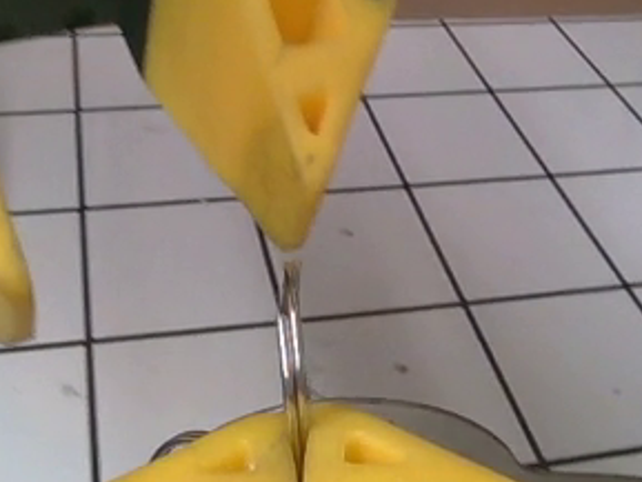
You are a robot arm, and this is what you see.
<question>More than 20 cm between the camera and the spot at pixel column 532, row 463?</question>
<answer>Yes</answer>
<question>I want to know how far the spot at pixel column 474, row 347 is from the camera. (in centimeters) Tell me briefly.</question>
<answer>About 46.7 cm from the camera.</answer>
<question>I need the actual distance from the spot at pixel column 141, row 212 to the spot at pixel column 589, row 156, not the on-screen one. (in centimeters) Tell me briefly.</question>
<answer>Close to 30.6 cm.</answer>
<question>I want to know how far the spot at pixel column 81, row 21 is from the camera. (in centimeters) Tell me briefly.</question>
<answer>The camera is 17.0 cm from the spot at pixel column 81, row 21.</answer>
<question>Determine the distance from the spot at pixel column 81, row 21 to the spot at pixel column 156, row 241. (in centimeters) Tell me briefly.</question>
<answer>32.8 cm or so.</answer>
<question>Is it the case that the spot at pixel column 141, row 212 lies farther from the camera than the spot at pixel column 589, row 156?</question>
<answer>No</answer>
